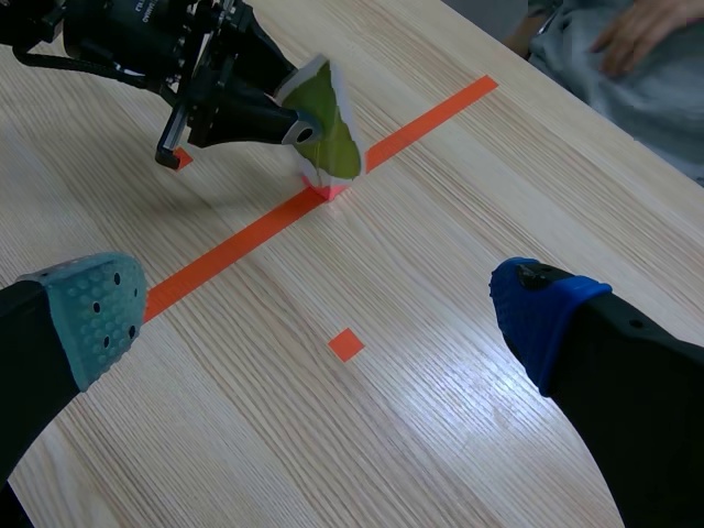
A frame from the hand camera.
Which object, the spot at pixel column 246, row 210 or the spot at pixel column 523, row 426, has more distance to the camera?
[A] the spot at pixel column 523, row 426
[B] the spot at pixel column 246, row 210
B
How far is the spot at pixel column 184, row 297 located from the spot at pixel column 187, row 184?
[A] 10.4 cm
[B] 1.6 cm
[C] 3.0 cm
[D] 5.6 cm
A
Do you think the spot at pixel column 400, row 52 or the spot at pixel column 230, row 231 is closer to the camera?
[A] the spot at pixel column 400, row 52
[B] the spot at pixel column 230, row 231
B
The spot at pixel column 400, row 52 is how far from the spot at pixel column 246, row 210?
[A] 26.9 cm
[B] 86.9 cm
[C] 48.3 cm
A
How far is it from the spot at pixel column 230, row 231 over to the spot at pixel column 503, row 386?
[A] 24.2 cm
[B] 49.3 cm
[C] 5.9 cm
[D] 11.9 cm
A
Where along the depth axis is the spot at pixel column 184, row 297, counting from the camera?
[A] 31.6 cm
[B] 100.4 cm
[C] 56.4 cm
A
